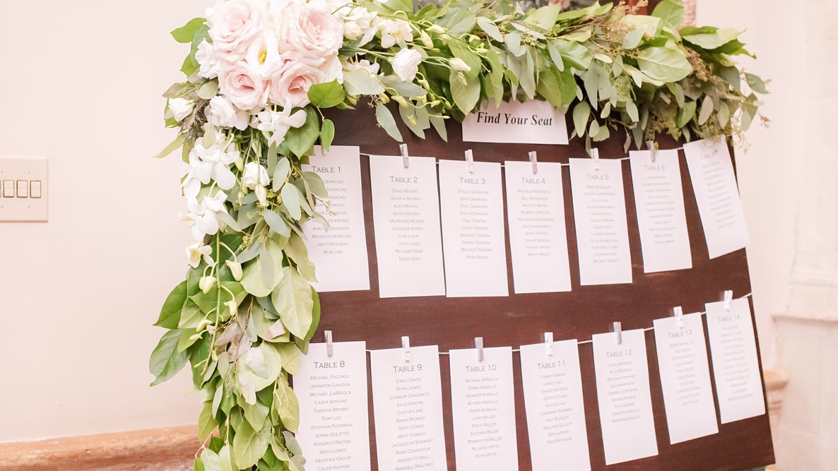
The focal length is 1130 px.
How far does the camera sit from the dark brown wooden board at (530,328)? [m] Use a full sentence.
The camera is separated from the dark brown wooden board at (530,328) by 1.79 m.
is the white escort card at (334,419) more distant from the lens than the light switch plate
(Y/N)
N
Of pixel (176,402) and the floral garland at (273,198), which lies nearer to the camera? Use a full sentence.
Between pixel (176,402) and the floral garland at (273,198), the lens is nearest to the floral garland at (273,198).
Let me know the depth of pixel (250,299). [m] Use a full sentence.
The image puts pixel (250,299) at a depth of 1.57 m.
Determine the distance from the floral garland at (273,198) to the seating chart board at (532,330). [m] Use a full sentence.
Taking depth into account, the floral garland at (273,198) and the seating chart board at (532,330) are 0.48 m apart.
